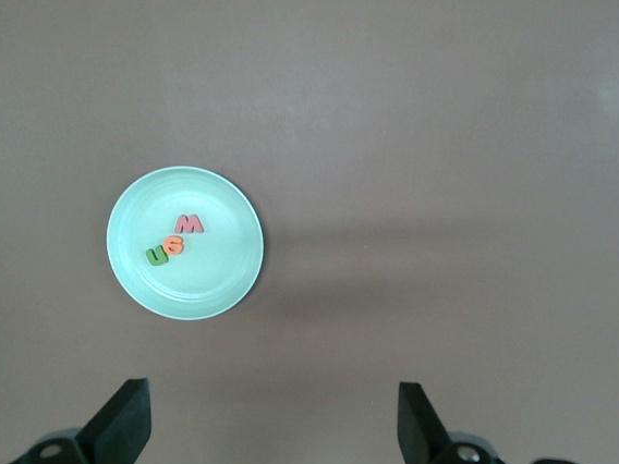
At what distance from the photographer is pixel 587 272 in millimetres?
560

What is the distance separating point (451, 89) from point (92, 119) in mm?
452

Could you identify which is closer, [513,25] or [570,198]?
[513,25]

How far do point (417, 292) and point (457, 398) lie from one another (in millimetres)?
166

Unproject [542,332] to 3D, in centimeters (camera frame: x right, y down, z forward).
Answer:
(31.7, 13.8, 57.3)

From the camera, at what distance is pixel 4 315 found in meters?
0.571

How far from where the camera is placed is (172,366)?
58.2 centimetres

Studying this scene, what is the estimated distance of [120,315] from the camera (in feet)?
1.873

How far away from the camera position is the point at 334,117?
1.732ft

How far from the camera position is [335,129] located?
1.740ft

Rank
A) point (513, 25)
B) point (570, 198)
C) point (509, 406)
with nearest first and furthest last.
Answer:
point (513, 25), point (570, 198), point (509, 406)

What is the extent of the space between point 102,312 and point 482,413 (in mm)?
547

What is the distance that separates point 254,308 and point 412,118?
0.321m

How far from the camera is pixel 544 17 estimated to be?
20.03 inches

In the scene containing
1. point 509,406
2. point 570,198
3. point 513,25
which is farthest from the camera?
point 509,406

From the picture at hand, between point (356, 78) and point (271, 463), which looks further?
point (271, 463)

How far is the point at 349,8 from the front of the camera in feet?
1.663

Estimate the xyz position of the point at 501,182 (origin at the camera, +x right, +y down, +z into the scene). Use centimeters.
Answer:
(24.6, -6.4, 54.1)

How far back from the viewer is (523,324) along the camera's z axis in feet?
1.874

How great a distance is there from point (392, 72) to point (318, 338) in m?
0.357

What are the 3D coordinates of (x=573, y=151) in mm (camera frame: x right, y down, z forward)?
(335, -102, 535)

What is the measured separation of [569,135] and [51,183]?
665mm
